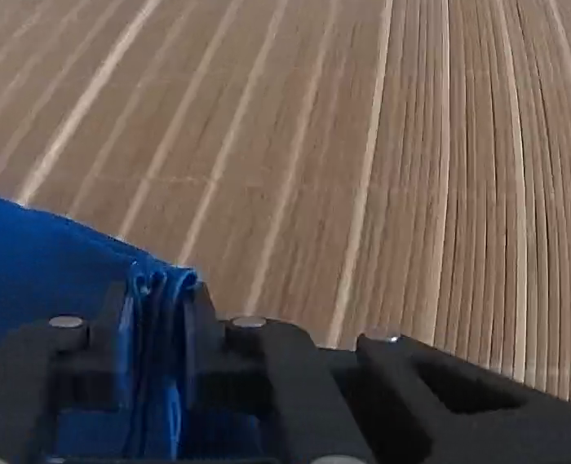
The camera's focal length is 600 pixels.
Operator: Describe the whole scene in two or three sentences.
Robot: A brown surface with lighter stripes and thin slats, much like a bamboo mat, fills most of the view. At the bottom are the black parts of a gripper, with a gathered fold of bright blue cloth between them. More of the blue cloth spreads out at the lower left.
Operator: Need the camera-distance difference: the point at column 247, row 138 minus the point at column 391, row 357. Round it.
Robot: 16 cm
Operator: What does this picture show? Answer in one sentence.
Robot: A black gripper holds a bunched fold of blue fabric over a brown, striped, slatted surface that looks like a bamboo mat.
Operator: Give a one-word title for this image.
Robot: Gripping
